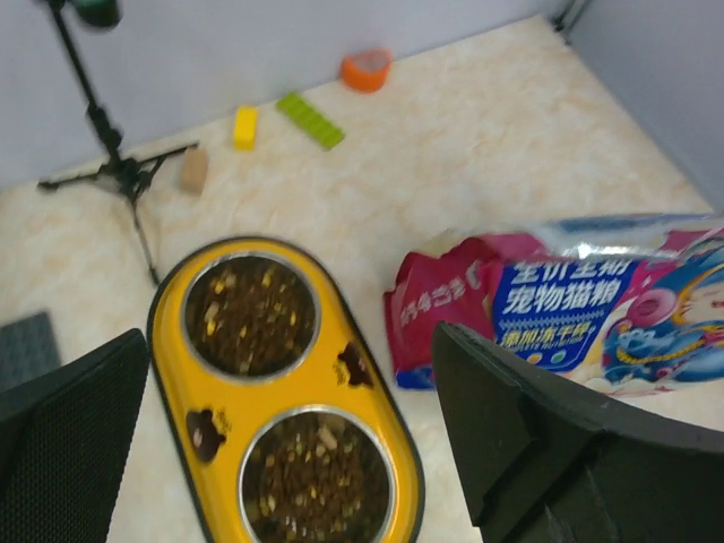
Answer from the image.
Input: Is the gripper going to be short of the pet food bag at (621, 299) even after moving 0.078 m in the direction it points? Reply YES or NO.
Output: YES.
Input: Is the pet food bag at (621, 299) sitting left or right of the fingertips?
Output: Right!
